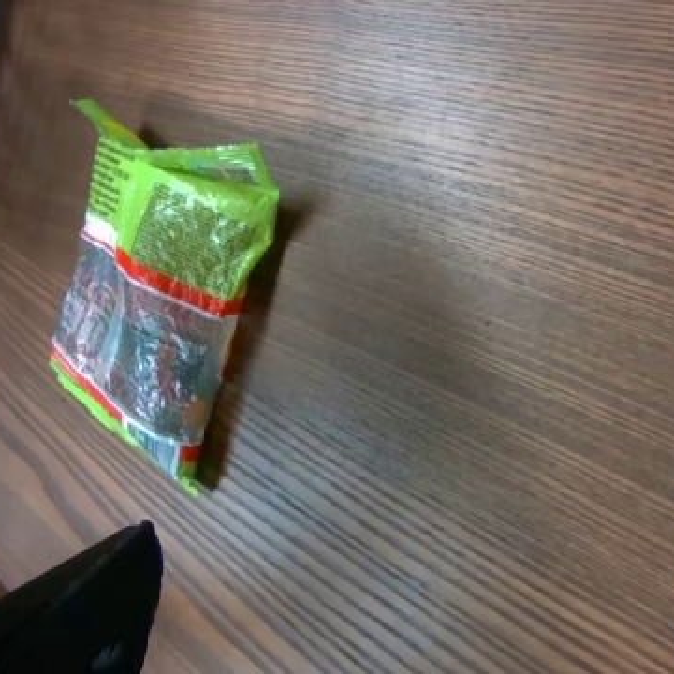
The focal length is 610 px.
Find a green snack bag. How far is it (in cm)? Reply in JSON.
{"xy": [176, 234], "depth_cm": 28.2}
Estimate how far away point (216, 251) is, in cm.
27.8
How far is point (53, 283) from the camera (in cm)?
38.0
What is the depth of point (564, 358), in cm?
21.7
